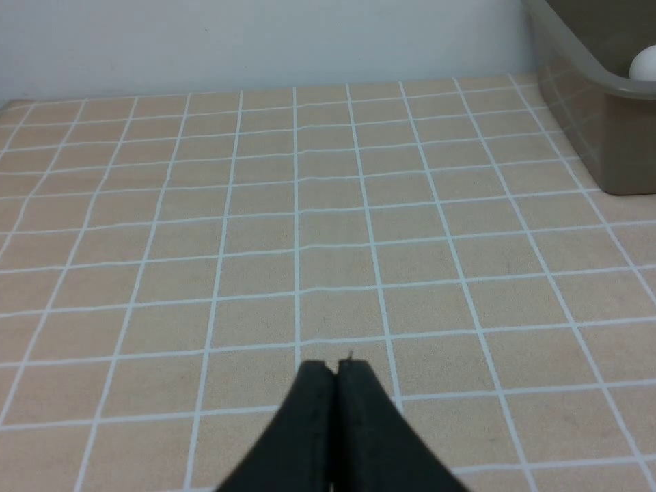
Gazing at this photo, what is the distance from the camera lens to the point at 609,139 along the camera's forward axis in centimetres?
36.9

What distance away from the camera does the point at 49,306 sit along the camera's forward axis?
354mm

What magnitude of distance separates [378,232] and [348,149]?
4.21 inches

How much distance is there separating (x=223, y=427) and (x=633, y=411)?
18.6cm

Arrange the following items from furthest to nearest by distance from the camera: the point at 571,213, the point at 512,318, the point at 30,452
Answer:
the point at 571,213
the point at 512,318
the point at 30,452

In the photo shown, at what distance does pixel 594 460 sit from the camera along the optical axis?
0.261 metres

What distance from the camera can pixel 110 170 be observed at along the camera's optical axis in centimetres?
47.1

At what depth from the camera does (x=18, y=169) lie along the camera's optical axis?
47.9 cm

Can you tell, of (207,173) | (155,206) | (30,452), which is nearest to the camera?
(30,452)

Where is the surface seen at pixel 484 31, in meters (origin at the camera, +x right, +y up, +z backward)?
(0.136, 0.187, -0.544)

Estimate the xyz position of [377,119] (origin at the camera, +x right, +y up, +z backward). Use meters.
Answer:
(0.041, 0.104, -0.509)

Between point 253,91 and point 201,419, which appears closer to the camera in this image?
point 201,419

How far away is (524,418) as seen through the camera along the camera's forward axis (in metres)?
0.279

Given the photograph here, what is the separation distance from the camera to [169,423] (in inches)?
11.33

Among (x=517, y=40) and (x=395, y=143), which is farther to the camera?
(x=517, y=40)

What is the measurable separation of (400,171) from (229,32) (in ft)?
0.710

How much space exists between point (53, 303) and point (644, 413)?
1.027 ft

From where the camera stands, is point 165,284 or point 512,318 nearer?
point 512,318

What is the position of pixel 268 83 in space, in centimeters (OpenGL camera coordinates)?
(-5.6, 15.2, -57.5)

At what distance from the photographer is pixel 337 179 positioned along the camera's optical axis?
443 mm

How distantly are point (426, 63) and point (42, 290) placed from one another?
37.7 cm

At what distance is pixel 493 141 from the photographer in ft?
1.545

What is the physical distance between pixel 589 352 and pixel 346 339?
0.121m
